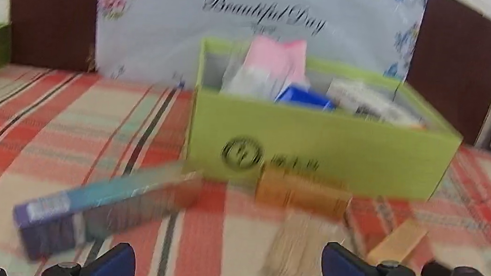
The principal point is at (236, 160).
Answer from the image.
Report the vector from the camera to the pale sachet as three numbers in cm, with axes x forward, y left, z up. 25.9, -4.9, -6.8
